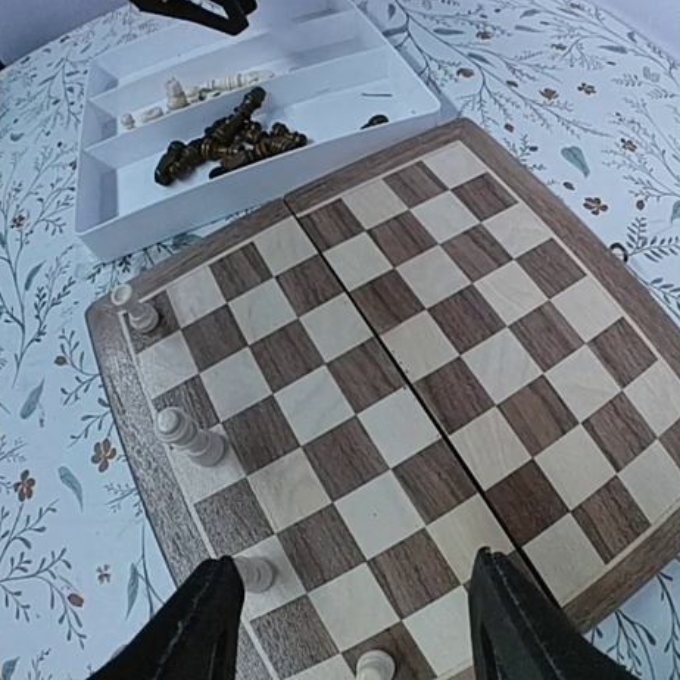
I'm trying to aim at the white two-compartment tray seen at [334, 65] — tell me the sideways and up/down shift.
Left: 0.008 m, up: 0.118 m
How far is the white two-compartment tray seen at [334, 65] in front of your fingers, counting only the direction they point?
Roughly 0.355 m
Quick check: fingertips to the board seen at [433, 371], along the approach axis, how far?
Roughly 0.143 m
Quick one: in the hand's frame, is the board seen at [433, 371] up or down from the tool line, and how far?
Down: 0.035 m
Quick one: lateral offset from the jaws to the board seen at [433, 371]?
Right: 0.042 m
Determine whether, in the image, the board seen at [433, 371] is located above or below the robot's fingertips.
Above
